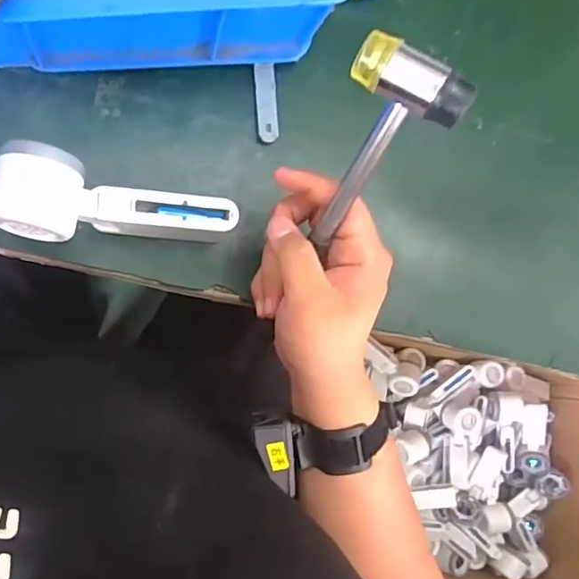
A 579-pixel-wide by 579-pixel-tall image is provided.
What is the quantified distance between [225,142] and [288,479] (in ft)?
0.862

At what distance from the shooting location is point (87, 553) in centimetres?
22.2

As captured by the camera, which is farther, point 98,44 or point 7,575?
point 98,44

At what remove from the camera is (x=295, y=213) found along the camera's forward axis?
374mm

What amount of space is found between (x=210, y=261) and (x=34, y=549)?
24.4cm

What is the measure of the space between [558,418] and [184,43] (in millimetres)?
1186

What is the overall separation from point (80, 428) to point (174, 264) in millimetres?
142

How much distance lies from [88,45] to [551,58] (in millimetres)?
372

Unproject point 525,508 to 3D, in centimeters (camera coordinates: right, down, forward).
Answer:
(47.6, 46.3, 116.0)

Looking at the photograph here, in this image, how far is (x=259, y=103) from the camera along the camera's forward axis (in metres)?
0.431

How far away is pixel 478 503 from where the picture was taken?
1078mm

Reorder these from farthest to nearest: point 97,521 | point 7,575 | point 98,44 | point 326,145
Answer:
1. point 326,145
2. point 98,44
3. point 97,521
4. point 7,575

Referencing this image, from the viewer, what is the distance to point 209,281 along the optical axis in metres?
0.402

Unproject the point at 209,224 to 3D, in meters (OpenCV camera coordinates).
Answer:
(-0.059, -0.044, 0.373)

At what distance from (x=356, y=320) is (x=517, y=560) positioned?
3.312 ft

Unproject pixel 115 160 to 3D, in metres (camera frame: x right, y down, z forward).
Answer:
(-0.135, -0.097, 0.396)

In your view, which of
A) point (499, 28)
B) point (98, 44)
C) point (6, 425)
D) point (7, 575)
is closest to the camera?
point (7, 575)

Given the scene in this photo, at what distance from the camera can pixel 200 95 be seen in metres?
0.425

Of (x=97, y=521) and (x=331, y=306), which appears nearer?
(x=97, y=521)

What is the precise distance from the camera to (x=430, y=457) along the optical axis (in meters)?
1.089

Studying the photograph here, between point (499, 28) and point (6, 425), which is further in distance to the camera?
point (499, 28)

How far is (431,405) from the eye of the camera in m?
1.132

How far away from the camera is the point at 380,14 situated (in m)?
0.467
